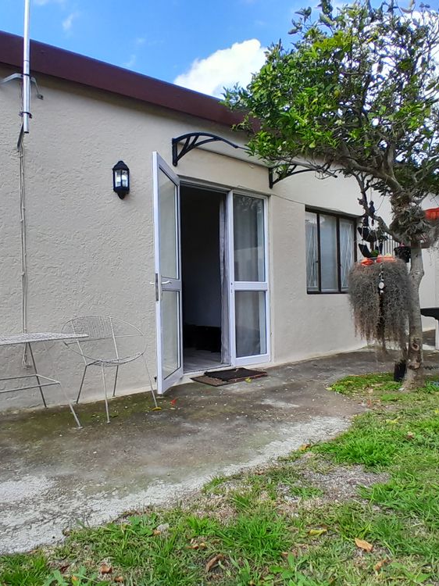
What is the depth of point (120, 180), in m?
3.775
